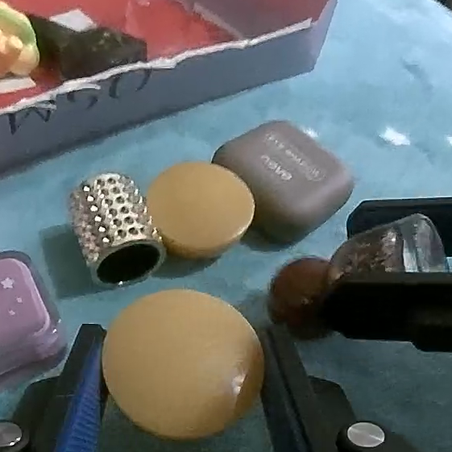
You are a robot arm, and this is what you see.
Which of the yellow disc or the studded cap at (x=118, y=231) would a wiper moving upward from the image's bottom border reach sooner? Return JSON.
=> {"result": "the yellow disc"}
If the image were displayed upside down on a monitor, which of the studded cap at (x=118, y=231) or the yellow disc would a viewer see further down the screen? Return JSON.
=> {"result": "the studded cap"}
